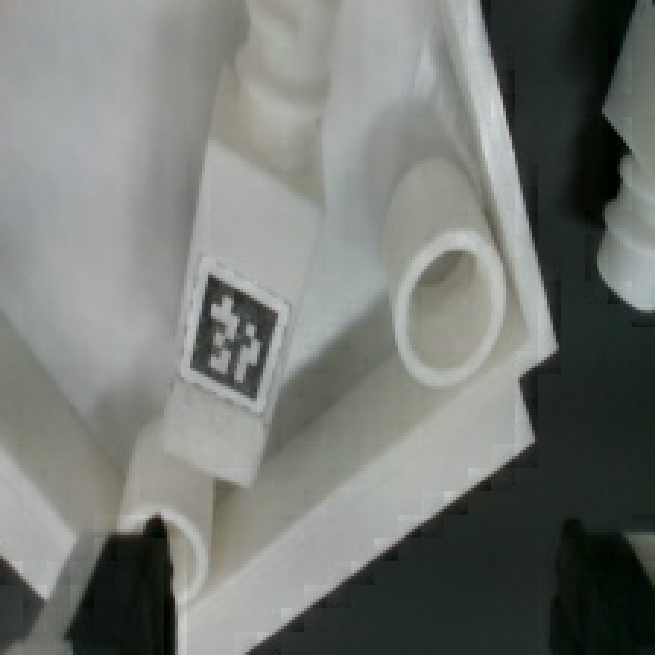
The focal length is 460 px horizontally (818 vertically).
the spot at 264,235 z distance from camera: 12.1 cm
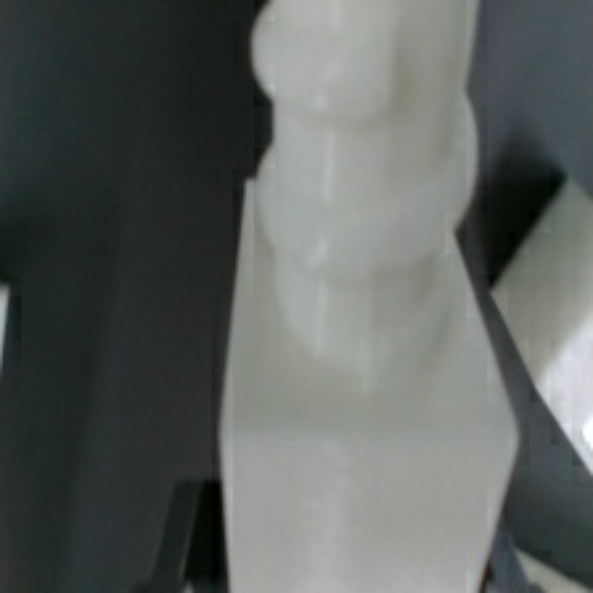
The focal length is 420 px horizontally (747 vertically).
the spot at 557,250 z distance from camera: 12.2 cm
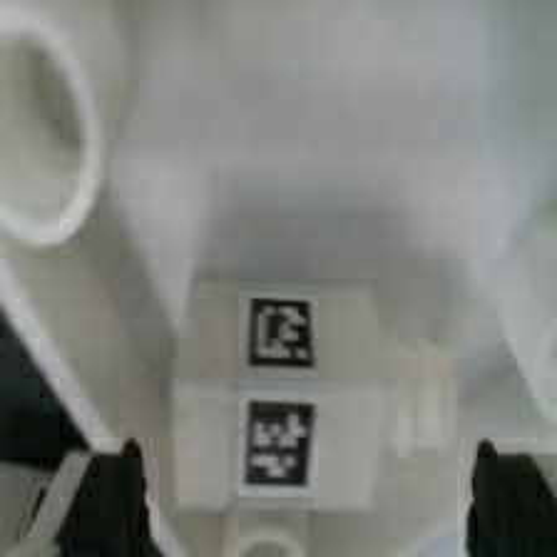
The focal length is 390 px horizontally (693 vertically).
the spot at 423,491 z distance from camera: 15.1 cm
